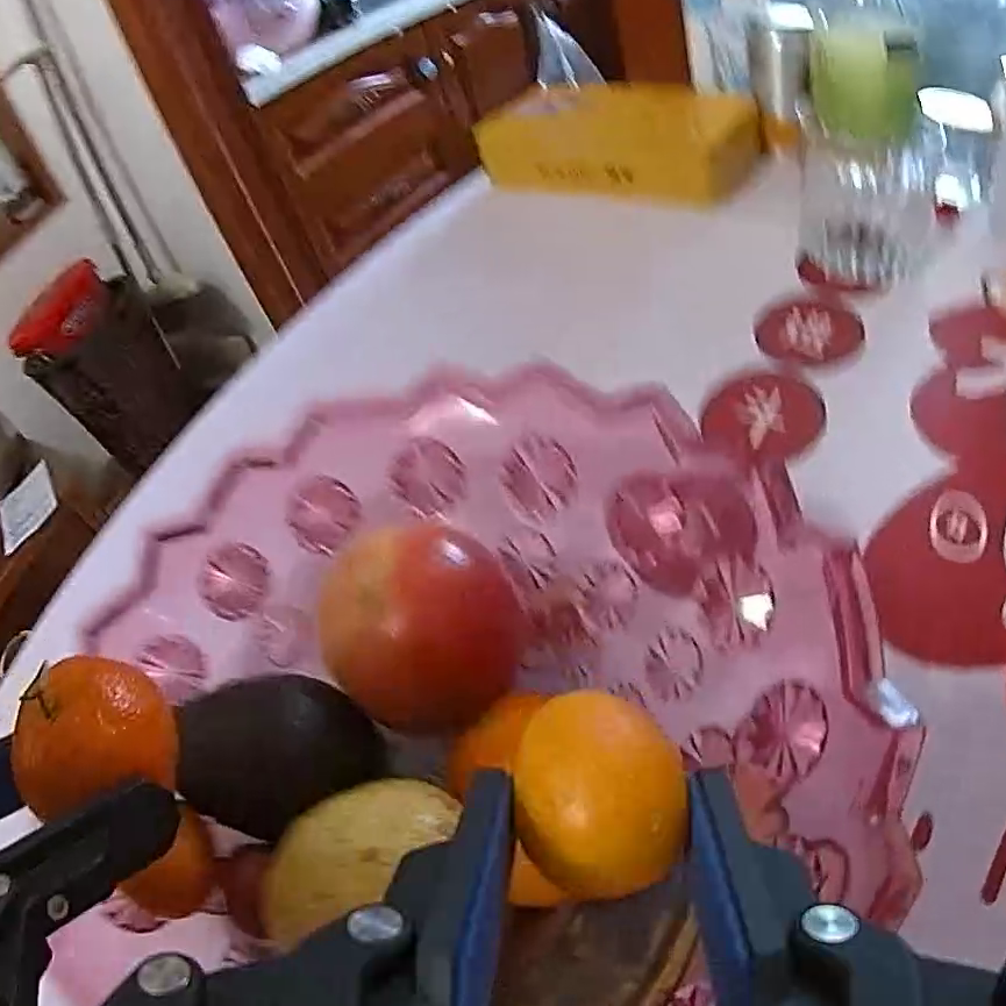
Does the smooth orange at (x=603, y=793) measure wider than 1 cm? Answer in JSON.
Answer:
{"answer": true}
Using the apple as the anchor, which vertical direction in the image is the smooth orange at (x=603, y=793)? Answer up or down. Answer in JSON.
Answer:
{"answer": "down"}
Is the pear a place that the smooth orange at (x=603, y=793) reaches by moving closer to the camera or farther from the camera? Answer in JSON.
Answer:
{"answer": "farther"}
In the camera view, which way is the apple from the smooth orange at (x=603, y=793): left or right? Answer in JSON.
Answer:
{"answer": "left"}
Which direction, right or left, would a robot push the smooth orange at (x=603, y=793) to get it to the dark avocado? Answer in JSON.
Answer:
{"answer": "left"}
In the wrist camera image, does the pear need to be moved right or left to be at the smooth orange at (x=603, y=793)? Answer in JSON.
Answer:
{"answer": "right"}
